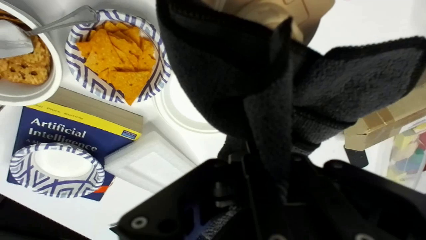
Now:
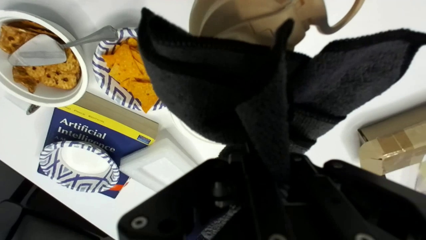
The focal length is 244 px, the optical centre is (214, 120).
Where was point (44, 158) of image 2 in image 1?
[15, 165]
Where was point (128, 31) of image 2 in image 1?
[105, 14]
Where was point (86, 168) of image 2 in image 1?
[65, 171]
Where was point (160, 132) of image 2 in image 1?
[146, 126]
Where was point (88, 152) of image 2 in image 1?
[68, 154]
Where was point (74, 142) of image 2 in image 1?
[50, 144]
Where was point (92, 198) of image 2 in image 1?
[74, 203]
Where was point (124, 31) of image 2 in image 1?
[101, 13]
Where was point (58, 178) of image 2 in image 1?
[33, 185]
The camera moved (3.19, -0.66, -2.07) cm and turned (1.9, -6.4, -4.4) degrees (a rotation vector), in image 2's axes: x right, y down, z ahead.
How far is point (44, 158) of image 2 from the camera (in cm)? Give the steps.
In image 1: (15, 165)
Lens distortion: small
With the camera's turn undone = (15, 165) rotated by (-1.9, 6.4, 4.4) degrees = (53, 156)
Shift in x = 53 − 44 = 9 px, too small to triangulate
Depth by eye ≈ 47.5 cm
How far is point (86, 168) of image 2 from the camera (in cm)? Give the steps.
In image 1: (65, 171)
Lens distortion: small
With the camera's turn undone = (65, 171) rotated by (-1.9, 6.4, 4.4) degrees = (96, 166)
Shift in x = 96 − 86 = 10 px
Pixels from centre = 96 − 214 = -118 px
Depth = (focal length × move right − pixels from centre × move ahead) / shift = (244 × 3.19 − (-118) × (-2.07)) / 10 = (778.36 − 244.26) / 10 = 534.1 / 10 = 53.4 cm
